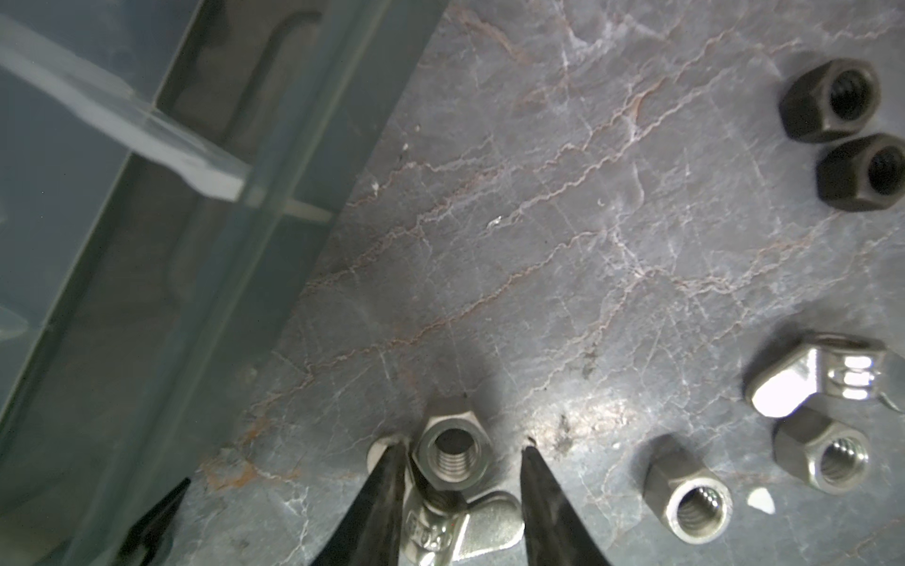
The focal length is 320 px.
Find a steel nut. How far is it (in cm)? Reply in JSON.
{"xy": [686, 496], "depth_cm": 11.5}
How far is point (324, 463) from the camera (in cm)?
11.1
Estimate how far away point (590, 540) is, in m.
0.061
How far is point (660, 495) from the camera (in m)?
0.112
